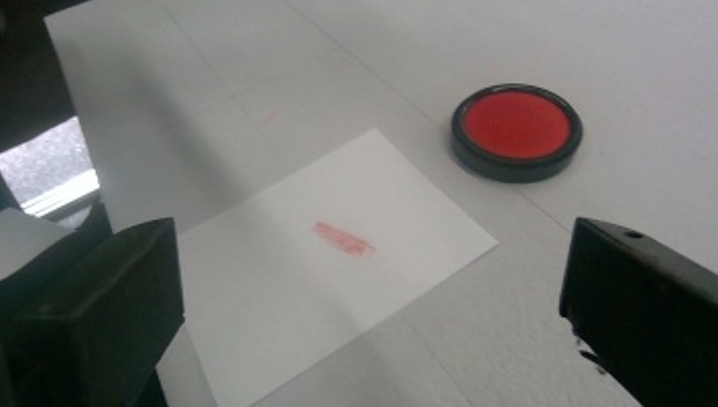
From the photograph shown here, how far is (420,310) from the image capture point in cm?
20.2

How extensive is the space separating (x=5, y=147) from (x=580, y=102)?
4.617ft

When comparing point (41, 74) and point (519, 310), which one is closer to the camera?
point (519, 310)

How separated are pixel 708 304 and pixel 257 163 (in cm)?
23.6

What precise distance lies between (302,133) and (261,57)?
3.81 inches

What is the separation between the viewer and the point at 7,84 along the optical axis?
1024 millimetres

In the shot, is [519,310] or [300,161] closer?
[519,310]

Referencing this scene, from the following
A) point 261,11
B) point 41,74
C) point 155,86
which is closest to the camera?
point 155,86

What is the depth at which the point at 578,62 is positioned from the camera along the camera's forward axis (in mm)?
300

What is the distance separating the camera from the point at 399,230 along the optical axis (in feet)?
0.754

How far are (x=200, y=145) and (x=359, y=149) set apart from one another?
106mm

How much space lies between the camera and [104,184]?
27.3 cm

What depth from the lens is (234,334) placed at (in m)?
0.203

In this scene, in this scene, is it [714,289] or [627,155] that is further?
[627,155]

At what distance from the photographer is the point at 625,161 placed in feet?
0.801

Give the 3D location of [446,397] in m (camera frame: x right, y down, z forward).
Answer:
(0.035, 0.078, 0.178)

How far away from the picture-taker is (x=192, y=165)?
10.81 inches

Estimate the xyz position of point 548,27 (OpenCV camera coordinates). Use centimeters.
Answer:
(13.5, -12.6, 32.7)

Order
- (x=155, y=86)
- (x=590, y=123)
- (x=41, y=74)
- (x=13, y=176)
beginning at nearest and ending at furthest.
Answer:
(x=590, y=123) < (x=155, y=86) < (x=41, y=74) < (x=13, y=176)

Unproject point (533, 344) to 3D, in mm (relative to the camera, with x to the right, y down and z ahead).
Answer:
(73, 59, 188)

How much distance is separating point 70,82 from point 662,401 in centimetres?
41.5

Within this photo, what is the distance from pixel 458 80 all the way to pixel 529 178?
9.5 centimetres

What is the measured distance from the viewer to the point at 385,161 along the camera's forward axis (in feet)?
0.854
